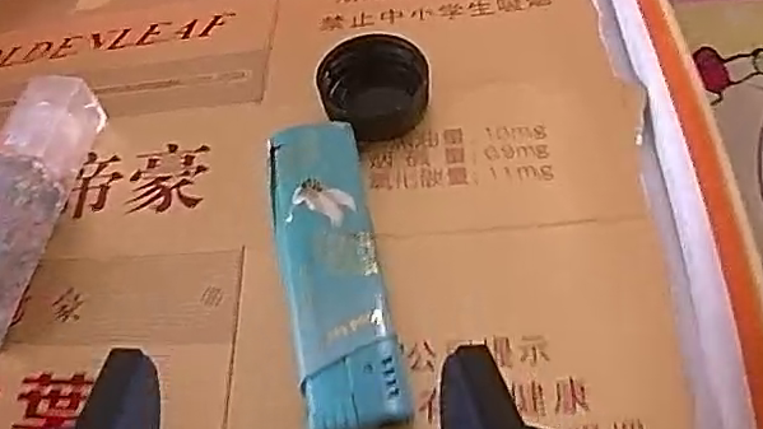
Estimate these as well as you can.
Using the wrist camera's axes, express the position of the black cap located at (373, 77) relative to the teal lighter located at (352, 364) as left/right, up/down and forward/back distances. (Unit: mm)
Right by 9 millimetres, up by 65 millimetres, forward by 51 millimetres.
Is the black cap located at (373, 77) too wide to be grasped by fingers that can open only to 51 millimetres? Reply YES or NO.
NO.
